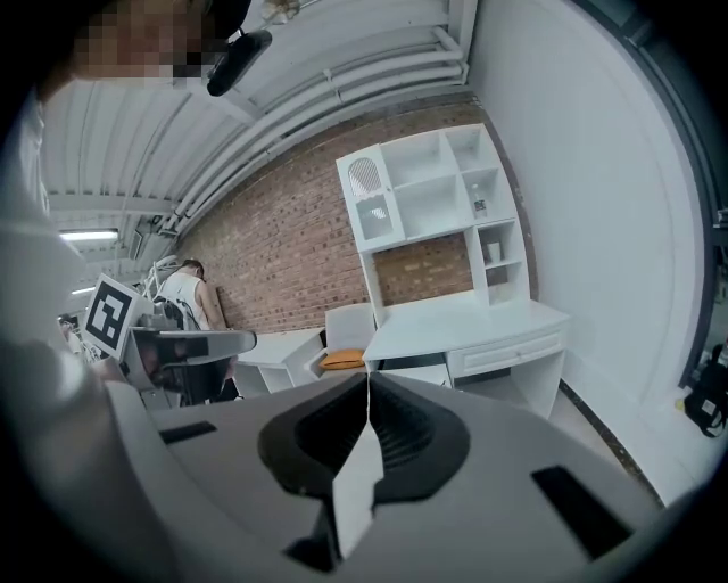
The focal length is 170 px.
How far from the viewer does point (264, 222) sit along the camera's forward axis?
1.55 meters

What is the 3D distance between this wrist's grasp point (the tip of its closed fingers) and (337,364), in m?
1.26

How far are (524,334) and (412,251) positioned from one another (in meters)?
0.91

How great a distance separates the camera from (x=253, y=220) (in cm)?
158.6

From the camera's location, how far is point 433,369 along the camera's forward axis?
73.9 cm

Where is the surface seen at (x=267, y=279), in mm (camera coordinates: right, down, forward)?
(-1037, -98, 1642)

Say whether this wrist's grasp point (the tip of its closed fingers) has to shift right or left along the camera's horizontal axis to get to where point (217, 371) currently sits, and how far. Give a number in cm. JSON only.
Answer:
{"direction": "left", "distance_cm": 17.8}

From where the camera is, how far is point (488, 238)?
39.30 inches

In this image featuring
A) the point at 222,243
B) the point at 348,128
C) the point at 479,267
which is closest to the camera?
the point at 479,267

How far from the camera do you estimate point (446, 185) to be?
968 mm

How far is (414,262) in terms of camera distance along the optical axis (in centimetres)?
127.4

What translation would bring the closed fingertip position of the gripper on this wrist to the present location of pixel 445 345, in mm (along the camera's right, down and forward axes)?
(336, 188, 574)

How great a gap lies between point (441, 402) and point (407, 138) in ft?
4.19

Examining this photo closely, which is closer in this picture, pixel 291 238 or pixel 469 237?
pixel 469 237

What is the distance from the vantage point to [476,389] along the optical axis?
3.697ft

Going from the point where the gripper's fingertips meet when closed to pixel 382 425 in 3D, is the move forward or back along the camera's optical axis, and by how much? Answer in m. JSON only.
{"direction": "back", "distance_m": 0.018}

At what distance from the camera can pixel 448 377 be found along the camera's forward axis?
2.166 ft

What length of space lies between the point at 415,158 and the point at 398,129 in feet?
1.40

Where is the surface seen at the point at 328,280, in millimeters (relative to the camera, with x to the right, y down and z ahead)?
(-346, -72, 1474)

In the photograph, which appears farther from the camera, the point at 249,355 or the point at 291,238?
the point at 291,238

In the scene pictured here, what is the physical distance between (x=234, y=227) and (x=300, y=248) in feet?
3.38

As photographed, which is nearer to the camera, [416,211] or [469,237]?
[469,237]

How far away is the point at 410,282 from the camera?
1.31 metres

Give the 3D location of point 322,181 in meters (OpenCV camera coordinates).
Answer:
(-0.398, -0.939, 1.343)

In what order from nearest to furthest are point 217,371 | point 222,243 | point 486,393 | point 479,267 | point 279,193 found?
point 217,371 < point 479,267 < point 486,393 < point 279,193 < point 222,243

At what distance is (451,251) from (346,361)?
112.9 centimetres

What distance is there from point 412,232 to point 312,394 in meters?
1.22
